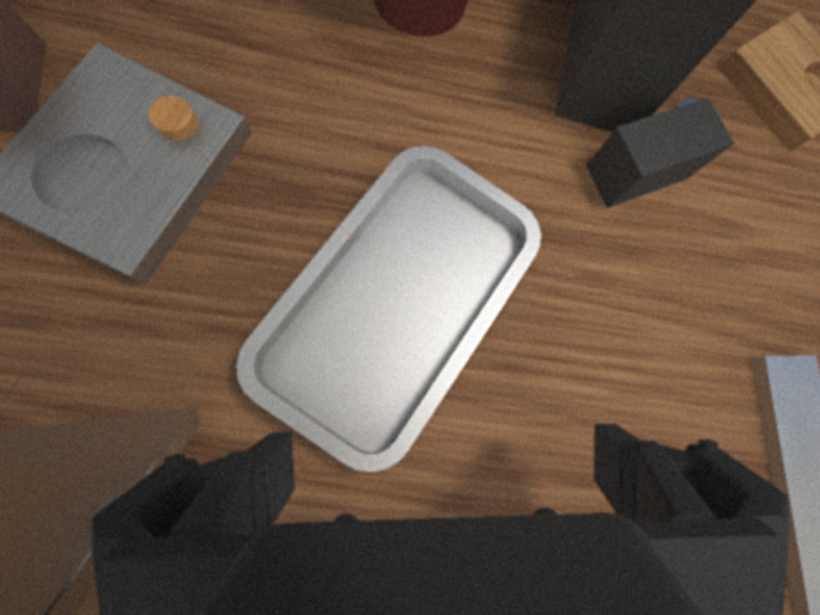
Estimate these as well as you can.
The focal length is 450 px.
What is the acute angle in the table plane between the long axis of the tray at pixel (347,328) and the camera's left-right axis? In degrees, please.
about 55 degrees
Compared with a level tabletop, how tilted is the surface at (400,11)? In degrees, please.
about 82 degrees
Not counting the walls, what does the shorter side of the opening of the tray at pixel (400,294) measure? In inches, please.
about 2.4 inches
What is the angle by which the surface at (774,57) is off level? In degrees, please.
about 0 degrees
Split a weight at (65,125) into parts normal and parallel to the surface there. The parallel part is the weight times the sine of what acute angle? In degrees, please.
about 0 degrees
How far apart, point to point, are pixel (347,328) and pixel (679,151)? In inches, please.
about 6.3 inches
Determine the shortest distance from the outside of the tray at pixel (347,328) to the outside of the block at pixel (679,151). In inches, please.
about 1.8 inches
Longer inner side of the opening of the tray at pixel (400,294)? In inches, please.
about 4.5 inches
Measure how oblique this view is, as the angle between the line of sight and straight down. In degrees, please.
about 13 degrees
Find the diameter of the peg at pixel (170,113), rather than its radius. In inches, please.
about 0.6 inches
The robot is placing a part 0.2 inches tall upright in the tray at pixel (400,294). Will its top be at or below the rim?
yes
